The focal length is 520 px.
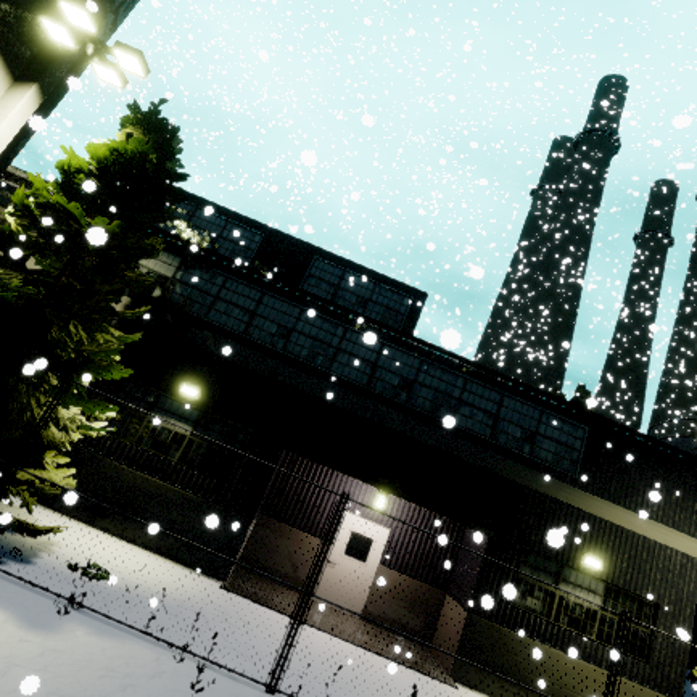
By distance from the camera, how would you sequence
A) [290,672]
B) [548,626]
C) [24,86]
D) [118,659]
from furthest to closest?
[548,626] → [24,86] → [290,672] → [118,659]

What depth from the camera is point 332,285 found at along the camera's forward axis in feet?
61.9

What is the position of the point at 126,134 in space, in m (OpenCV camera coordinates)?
(-5.51, -5.38, 12.54)

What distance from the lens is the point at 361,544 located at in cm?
1621

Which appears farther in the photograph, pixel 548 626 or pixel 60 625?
pixel 548 626

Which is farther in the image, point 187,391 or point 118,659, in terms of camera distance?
point 187,391

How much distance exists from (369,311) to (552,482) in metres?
8.18

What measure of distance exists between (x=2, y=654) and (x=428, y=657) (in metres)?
11.1

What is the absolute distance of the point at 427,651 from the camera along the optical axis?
1547 cm

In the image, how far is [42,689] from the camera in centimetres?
661

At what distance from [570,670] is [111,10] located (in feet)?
69.6

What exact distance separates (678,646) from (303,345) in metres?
12.9

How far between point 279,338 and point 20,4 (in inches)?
401

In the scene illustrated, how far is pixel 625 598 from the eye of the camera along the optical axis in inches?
576

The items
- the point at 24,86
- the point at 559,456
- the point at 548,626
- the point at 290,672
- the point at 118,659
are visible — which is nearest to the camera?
the point at 118,659

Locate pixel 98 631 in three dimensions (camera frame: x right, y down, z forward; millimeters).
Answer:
(-3702, 4148, 8571)

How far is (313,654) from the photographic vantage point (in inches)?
453

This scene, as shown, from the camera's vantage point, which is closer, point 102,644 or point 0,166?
point 102,644

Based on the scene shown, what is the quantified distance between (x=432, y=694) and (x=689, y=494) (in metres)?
9.25

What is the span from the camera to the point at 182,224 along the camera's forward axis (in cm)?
1889

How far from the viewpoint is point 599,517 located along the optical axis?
48.7 feet

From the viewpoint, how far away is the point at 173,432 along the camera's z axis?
14554mm

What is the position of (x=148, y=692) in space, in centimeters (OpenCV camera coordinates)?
(-255, 437, 747)
